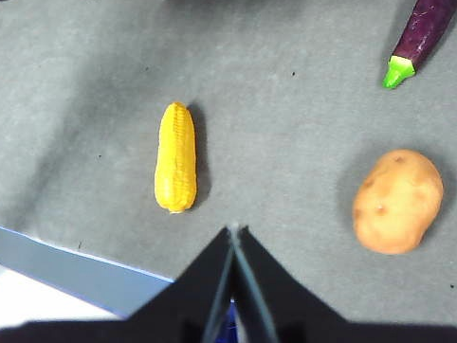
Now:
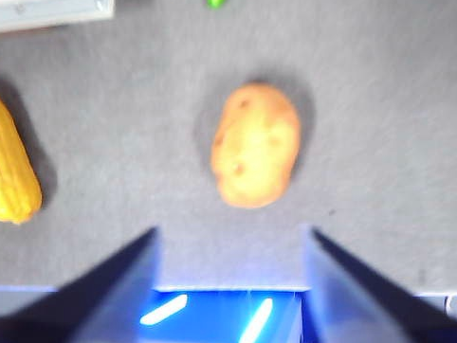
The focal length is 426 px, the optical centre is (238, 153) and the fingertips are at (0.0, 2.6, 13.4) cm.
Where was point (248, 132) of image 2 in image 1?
[399, 182]
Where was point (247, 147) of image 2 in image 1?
[394, 194]
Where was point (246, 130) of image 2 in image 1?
[396, 179]
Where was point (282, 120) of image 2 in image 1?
[431, 182]
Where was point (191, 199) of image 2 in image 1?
[318, 237]
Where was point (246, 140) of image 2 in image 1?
[395, 188]
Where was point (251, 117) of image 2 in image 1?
[404, 170]
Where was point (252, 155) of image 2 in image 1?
[397, 202]
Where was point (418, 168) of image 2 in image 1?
out of view
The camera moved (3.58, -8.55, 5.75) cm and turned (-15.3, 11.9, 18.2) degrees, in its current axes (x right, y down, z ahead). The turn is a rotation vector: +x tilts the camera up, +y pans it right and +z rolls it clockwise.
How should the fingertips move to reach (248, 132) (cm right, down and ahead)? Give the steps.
Match in image 1: (399, 182)
Lens distortion: small
Without the rotation = (399, 182) rotated by (15.3, -11.9, -18.2) degrees = (291, 33)
Parallax in y = 33 - 132 = -99 px
Pixels from centre = 33 - 153 = -120 px
Depth = (focal length * move down - pixels from centre * move ahead) / parallax = (426 * (-8.55) - (-120) * 5.75) / (-99) = (-3642.3 - (-690)) / (-99) = -2952.3 / (-99) = 29.8 cm
Right of the camera = (x - centre x) * depth / focal length = (248 - 238) * 29.8 / 426 = 0.7 cm
Down from the camera = (y - centre y) * depth / focal length = (132 - 153) * 29.8 / 426 = -1.5 cm
Offset = (right, down, depth) - fingertips = (0.7, -1.5, 29.8) - (0.0, 2.6, 13.4) = (0.7, -4.1, 16.4) cm
Would the fingertips close on that exact spot? no
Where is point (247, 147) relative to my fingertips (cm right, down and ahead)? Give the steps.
Match in image 1: (394, 194)
Lens distortion: small
Without the rotation = (394, 194) rotated by (15.3, -11.9, -18.2) degrees = (290, 46)
Parallax in y = 46 - 147 = -101 px
Pixels from centre = 46 - 153 = -107 px
Depth = (focal length * move down - pixels from centre * move ahead) / parallax = (426 * (-8.55) - (-107) * 5.75) / (-101) = (-3642.3 - (-615.25)) / (-101) = -3027.05 / (-101) = 30.0 cm
Right of the camera = (x - centre x) * depth / focal length = (247 - 238) * 30.0 / 426 = 0.6 cm
Down from the camera = (y - centre y) * depth / focal length = (147 - 153) * 30.0 / 426 = -0.4 cm
Offset = (right, down, depth) - fingertips = (0.6, -0.4, 30.0) - (0.0, 2.6, 13.4) = (0.6, -3.0, 16.6) cm
Would the fingertips close on that exact spot? no
